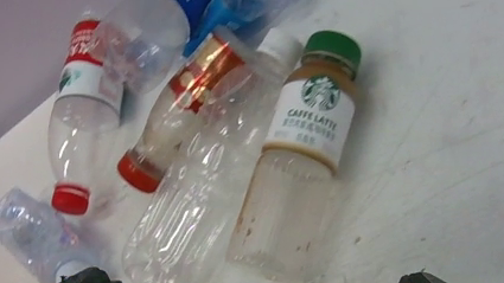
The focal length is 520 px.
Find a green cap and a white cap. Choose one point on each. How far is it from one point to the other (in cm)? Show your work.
Green cap: at (327, 40), depth ≈ 34.7 cm
White cap: at (282, 46), depth ≈ 37.0 cm
Offset in the image plane ≈ 3.0 cm
Depth offset = 37.0 - 34.7 = 2.3 cm
Distance = sqrt(offset in the image plane^2 + depth offset^2) = sqrt(3.0^2 + 2.3^2) = 3.8 cm
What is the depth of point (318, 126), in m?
0.33
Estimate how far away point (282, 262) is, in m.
0.32
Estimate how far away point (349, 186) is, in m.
0.35
